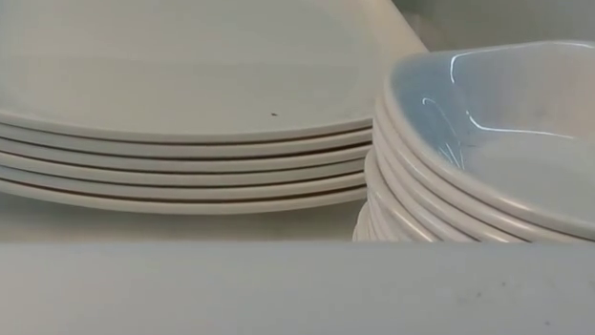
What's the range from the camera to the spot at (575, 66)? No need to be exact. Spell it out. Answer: Thirty-three centimetres.
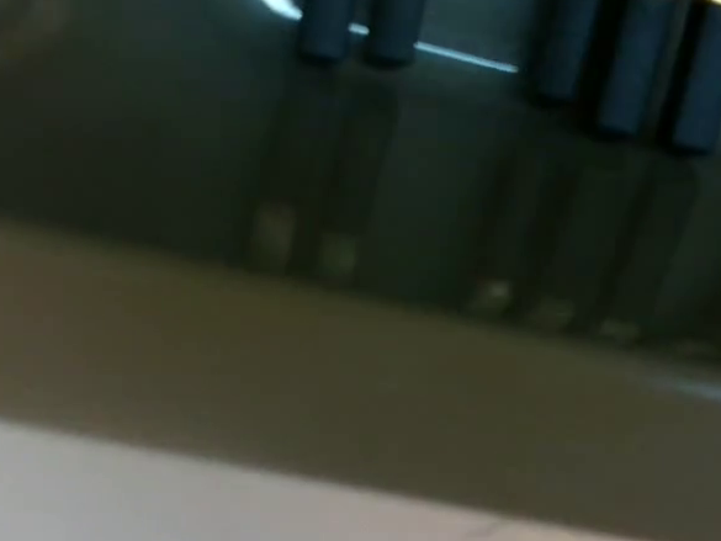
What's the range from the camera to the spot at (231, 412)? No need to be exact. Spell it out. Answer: Seven centimetres.
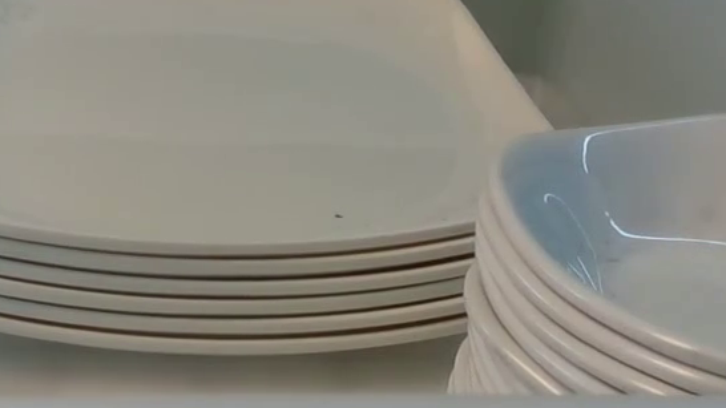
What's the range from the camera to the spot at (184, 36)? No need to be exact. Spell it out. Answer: Fifty-one centimetres.
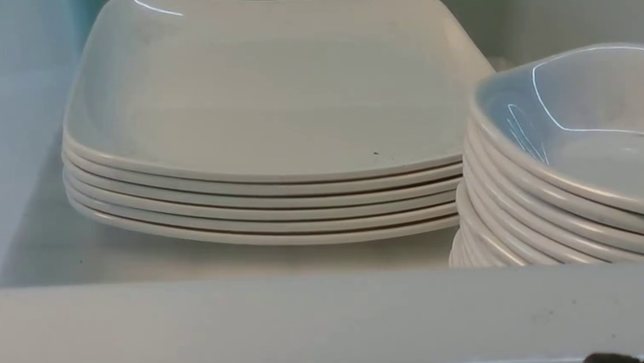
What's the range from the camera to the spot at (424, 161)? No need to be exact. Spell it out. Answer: Thirty-five centimetres.
